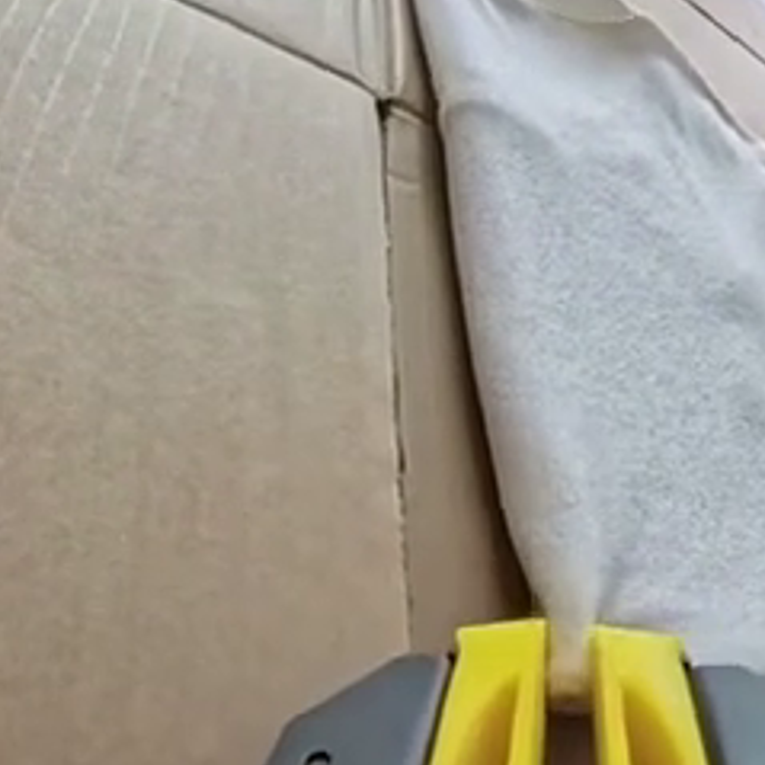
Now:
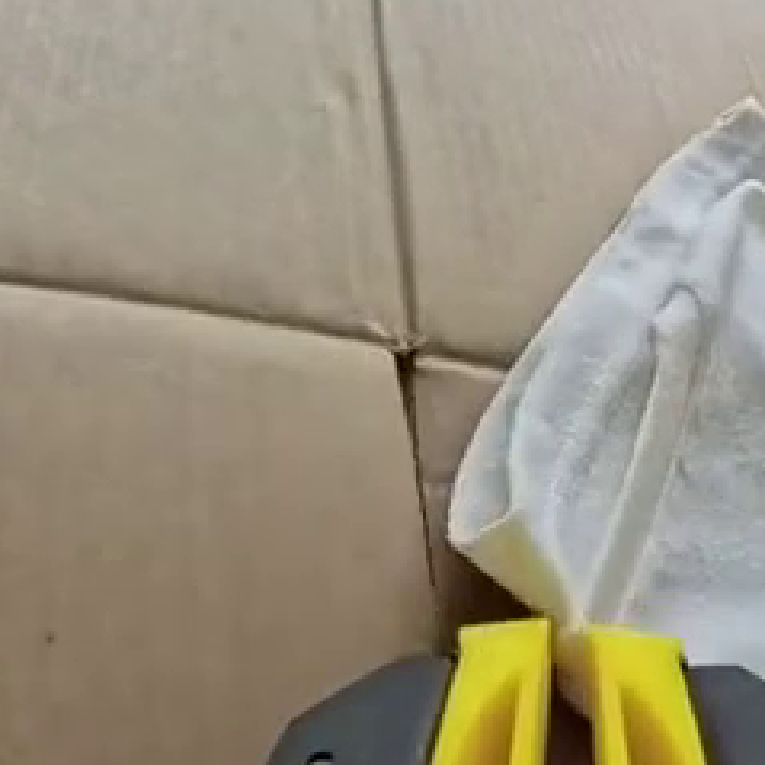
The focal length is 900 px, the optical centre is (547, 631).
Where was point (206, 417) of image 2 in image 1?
[192, 17]
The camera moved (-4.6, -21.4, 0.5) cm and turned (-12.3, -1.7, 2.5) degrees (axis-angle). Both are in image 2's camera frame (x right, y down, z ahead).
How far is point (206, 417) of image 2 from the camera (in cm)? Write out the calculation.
Same point in image 1: (192, 17)
Lens distortion: too large to triangulate
Depth by eye: about 21.3 cm
